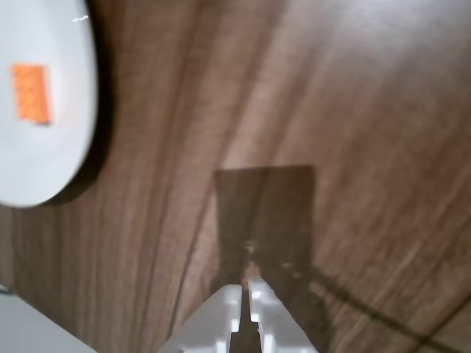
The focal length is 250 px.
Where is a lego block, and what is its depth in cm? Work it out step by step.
Location: (32, 92)
Endpoints: (29, 63), (32, 121)
Apparent span = sqrt((32 - 29)^2 + (121 - 63)^2) = 58 px
Physical span ≈ 3.6 cm
Depth = focal length * physical span / apparent span = 250 * 3.6 / 58 = 15.5 cm
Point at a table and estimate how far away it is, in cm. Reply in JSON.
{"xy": [368, 109], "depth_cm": 11.7}
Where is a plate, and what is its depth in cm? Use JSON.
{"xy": [70, 146], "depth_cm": 16.4}
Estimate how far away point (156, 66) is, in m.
0.150
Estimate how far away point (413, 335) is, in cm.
13.6
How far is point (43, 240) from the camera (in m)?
0.246
